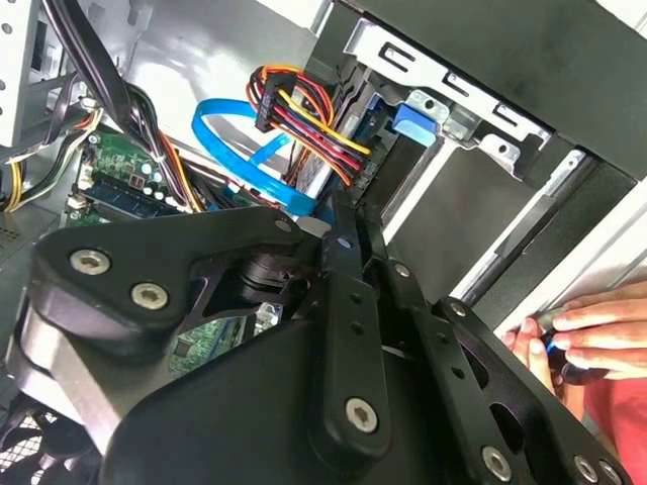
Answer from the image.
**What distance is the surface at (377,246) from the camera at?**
13.4 cm.

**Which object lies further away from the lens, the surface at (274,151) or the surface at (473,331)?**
The surface at (274,151).

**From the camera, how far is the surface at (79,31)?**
16.6 cm.

